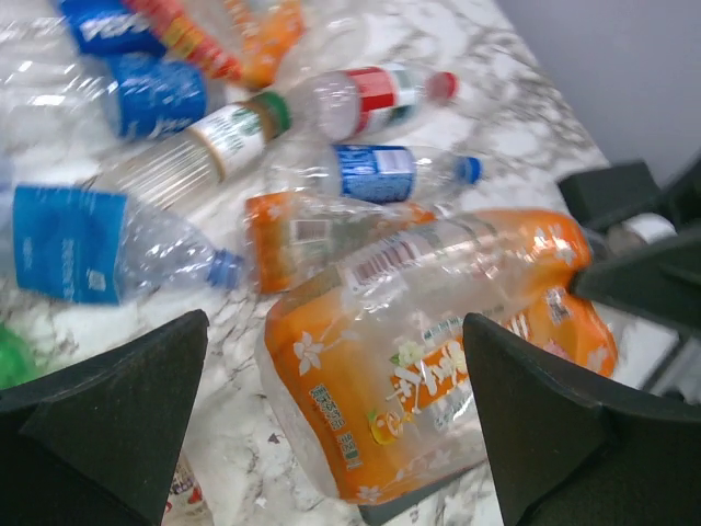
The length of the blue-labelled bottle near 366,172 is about 224 millimetres.
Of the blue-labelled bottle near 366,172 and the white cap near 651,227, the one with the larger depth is the blue-labelled bottle.
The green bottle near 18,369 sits 292 millimetres from the camera.
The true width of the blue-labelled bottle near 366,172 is 54 millimetres.
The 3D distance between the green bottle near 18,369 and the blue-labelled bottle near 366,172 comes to 303 millimetres.
